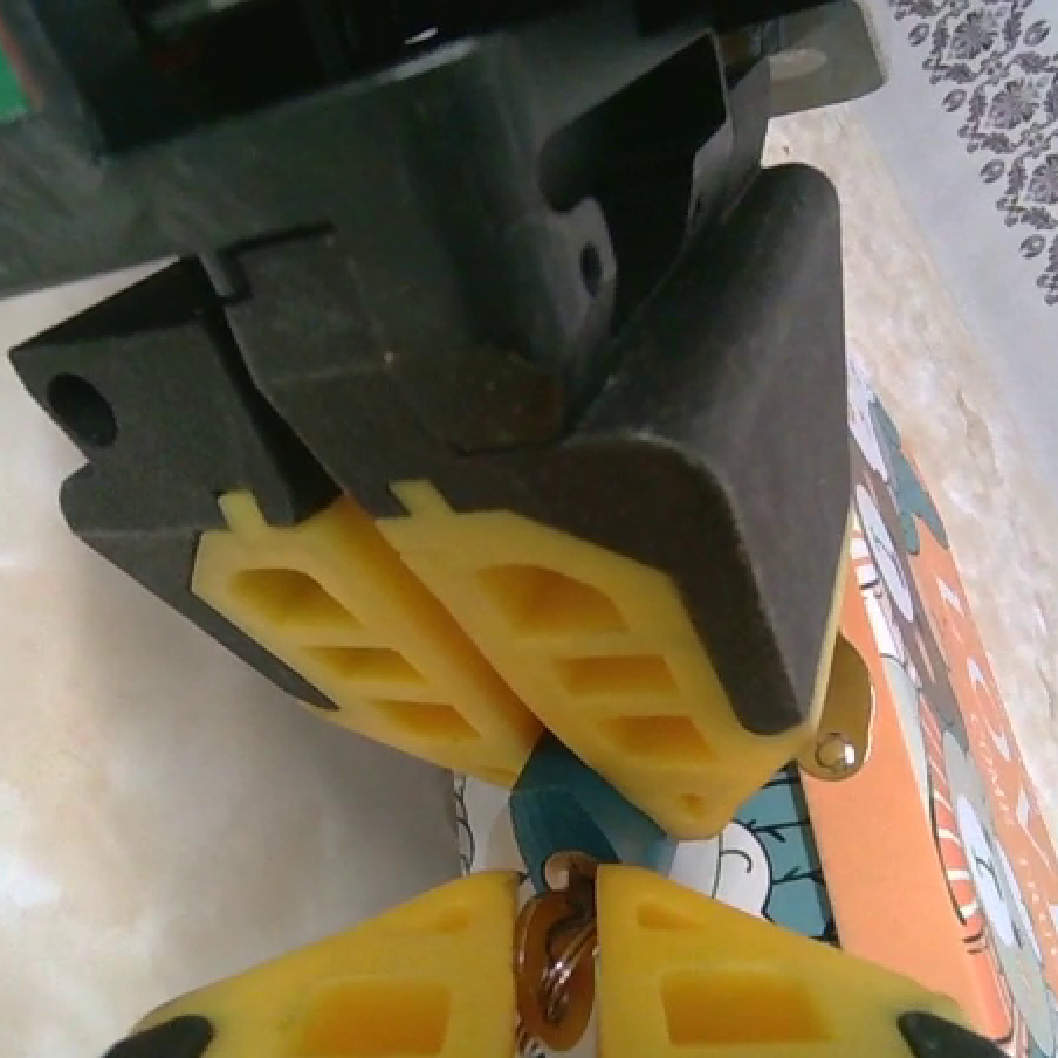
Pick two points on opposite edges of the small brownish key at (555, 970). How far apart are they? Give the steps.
True size ≈ 1.9 cm
Edge pixels: (553, 1050), (559, 854)
Size in the image = √((559 − 553)² + (1050 − 854)²) = 196 px
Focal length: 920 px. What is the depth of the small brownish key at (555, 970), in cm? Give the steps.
Distance = focal length × true size ÷ size in the image = 920 × 1.9 ÷ 196 = 8.9 cm
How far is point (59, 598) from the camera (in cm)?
16.4
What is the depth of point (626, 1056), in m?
0.060
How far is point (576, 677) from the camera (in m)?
0.078
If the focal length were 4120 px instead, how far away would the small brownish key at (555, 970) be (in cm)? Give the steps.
Distance = focal length × true size ÷ size in the image = 4120 × 1.9 ÷ 196 = 39.9 cm
